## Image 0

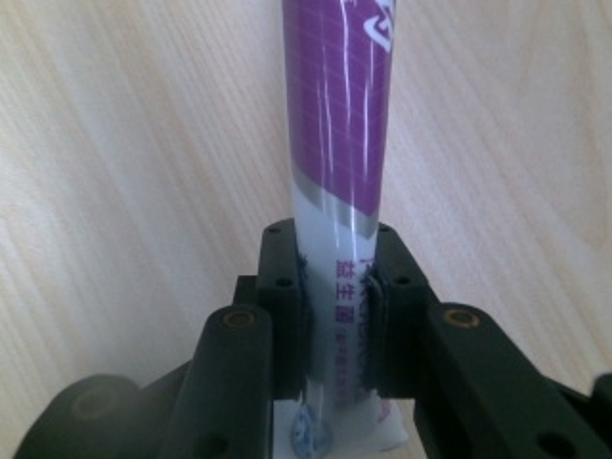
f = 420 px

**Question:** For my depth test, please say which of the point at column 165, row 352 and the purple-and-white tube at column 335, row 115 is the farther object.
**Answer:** point at column 165, row 352

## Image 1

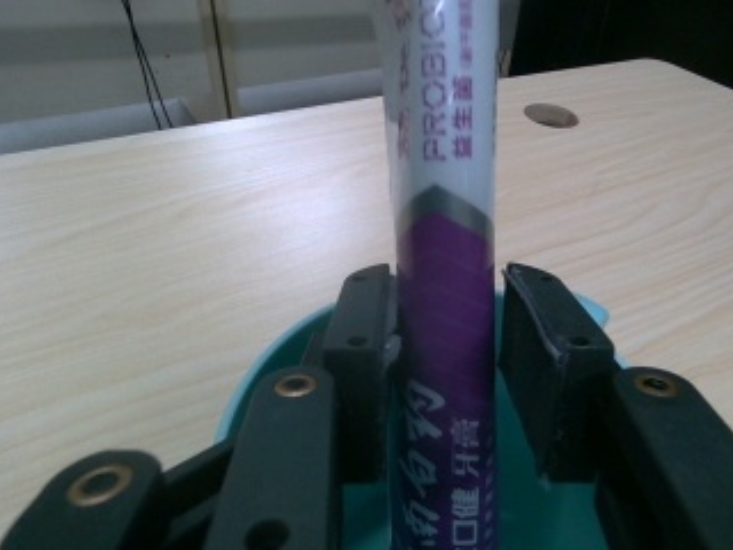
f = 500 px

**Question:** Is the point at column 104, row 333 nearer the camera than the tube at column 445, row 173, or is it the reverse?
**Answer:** tube at column 445, row 173

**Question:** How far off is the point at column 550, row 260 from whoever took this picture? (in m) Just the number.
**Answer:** 0.284

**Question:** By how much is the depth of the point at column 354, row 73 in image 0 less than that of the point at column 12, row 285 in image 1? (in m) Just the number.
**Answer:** 0.185

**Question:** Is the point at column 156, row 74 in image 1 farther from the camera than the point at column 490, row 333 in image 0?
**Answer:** yes

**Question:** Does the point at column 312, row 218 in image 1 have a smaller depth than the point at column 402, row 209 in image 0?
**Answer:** no

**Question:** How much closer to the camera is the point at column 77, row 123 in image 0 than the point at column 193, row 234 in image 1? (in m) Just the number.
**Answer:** 0.157

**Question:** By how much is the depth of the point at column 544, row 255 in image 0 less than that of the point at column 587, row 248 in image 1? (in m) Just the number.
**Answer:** 0.158

